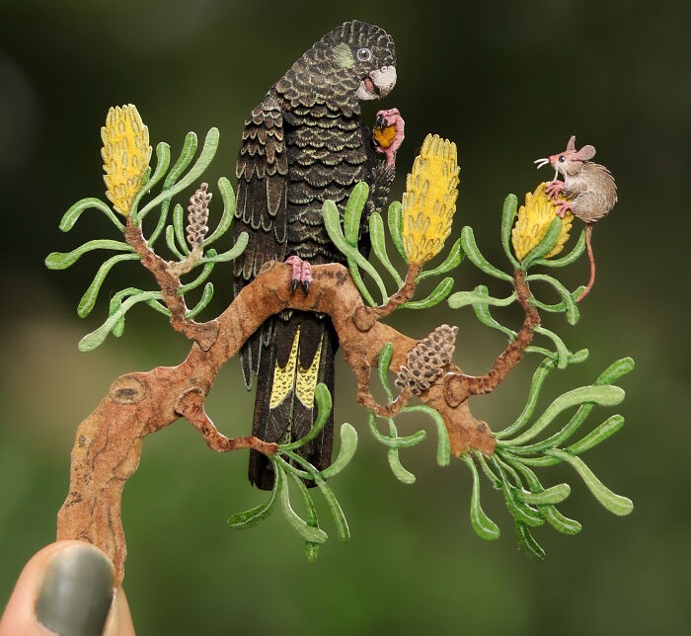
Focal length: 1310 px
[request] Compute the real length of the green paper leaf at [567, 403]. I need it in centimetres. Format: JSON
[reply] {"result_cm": 2.1}
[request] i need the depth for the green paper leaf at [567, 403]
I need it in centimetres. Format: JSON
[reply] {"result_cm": 20.7}
